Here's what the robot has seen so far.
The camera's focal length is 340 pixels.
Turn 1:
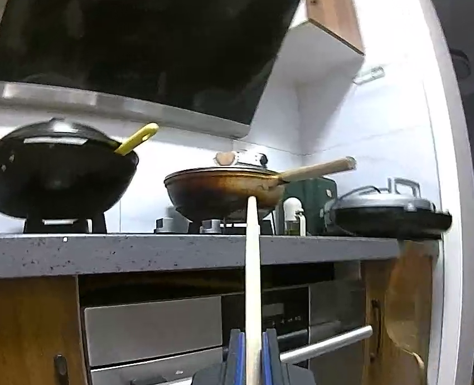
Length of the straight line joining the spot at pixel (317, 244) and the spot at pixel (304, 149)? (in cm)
roughly 96.2 centimeters
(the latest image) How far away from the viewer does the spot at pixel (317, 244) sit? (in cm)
Its depth is about 58.3 centimeters.
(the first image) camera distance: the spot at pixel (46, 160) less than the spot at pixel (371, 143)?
yes
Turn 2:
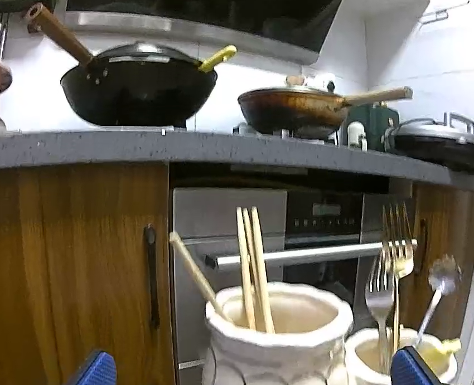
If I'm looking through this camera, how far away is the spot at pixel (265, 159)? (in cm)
Somewhere near 53.0 centimeters.
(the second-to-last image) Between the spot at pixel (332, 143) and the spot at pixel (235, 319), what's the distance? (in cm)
It's about 105.4 centimeters.
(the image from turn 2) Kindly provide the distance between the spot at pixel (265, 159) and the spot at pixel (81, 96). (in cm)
Roughly 40.6 centimeters in a straight line.
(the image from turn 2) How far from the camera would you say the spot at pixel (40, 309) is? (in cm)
Looks like 40.8 centimeters.
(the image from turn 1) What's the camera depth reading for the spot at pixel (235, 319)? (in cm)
48.7 centimeters or so.
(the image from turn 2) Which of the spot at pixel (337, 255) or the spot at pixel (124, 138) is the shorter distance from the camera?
The spot at pixel (124, 138) is closest.
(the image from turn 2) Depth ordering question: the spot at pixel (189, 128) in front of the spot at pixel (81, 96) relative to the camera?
no
